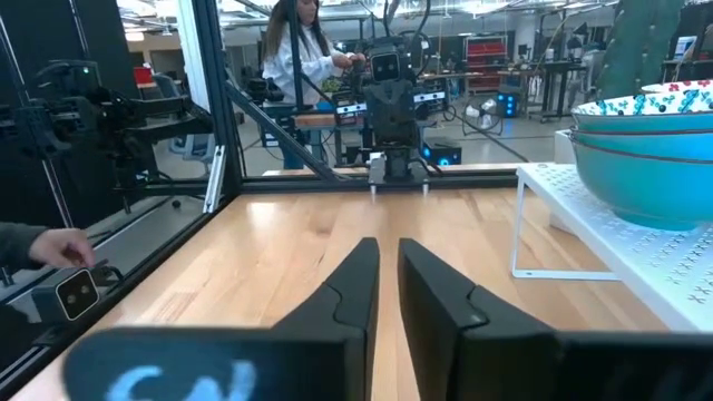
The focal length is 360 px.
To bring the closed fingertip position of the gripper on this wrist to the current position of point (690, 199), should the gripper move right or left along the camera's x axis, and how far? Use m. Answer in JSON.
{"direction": "right", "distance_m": 0.183}

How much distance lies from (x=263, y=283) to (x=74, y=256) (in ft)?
0.80

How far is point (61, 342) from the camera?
35.7 centimetres

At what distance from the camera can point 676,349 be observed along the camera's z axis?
0.04 m

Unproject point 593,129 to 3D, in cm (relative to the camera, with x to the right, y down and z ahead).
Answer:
(15.9, -4.7, 24.2)

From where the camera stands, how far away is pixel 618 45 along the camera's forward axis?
43.8cm

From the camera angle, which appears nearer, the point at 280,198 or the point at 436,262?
the point at 436,262

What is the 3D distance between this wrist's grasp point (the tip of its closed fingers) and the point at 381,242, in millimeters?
423

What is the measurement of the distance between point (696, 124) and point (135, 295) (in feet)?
1.79

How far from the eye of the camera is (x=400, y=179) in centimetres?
73.3

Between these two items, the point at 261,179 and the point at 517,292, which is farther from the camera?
the point at 261,179

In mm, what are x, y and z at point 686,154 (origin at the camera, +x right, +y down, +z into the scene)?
(186, -26, 202)

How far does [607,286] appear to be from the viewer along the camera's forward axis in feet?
1.28

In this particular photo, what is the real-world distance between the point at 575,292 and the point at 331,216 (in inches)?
14.94

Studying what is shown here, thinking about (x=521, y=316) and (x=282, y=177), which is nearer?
(x=521, y=316)

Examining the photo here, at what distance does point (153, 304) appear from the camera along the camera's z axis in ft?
1.38

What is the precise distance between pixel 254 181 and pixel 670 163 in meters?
0.73

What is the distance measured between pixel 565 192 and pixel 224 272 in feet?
1.32

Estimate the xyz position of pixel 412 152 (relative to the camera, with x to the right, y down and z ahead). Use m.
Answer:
(0.110, -0.095, 0.713)

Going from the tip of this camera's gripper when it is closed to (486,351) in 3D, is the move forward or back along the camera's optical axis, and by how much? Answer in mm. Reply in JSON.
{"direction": "back", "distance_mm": 56}

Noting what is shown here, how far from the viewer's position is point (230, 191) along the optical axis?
30.50 inches

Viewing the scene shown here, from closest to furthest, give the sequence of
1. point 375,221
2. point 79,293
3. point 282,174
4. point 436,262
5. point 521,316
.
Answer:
point 521,316 → point 436,262 → point 79,293 → point 375,221 → point 282,174

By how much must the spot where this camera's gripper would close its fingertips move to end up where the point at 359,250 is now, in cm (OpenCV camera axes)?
(-1.0, -0.5, -1.3)

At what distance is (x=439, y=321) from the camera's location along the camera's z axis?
0.237 ft

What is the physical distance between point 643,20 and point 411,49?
0.30m

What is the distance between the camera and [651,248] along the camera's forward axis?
207 millimetres

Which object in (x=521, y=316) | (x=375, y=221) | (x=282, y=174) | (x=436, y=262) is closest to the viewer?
(x=521, y=316)
